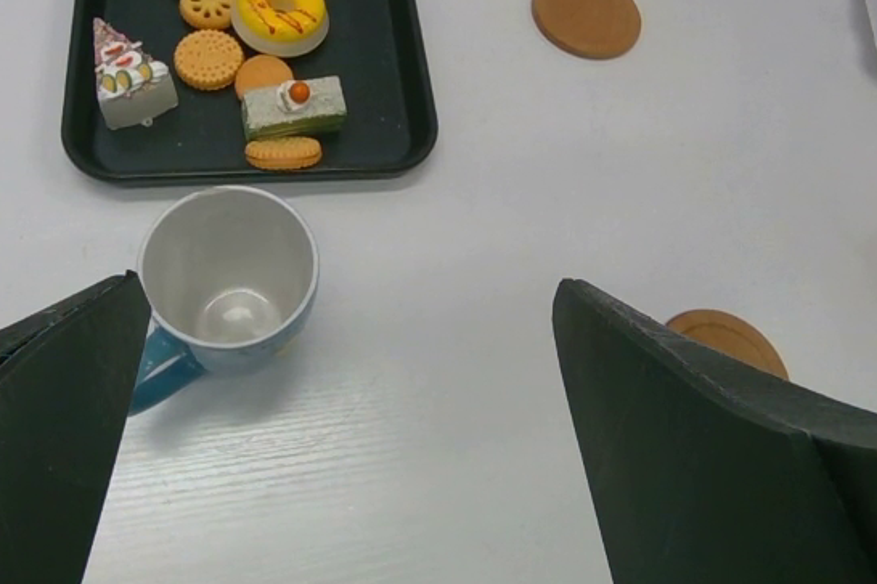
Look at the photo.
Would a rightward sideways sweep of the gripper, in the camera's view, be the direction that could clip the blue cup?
no

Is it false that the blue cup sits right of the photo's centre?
yes

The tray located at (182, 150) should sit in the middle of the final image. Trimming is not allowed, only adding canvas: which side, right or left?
left

